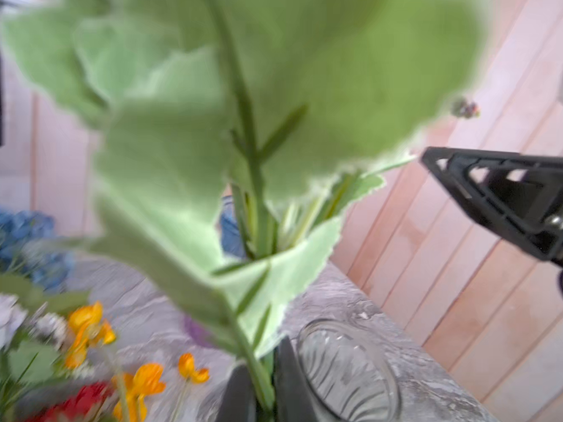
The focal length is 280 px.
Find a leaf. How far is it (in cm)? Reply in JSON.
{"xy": [31, 360], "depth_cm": 29.9}
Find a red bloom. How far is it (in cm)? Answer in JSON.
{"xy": [73, 416], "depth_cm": 28.4}
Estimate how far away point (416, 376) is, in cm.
55.9
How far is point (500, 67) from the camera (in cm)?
59.2
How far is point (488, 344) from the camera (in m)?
0.610
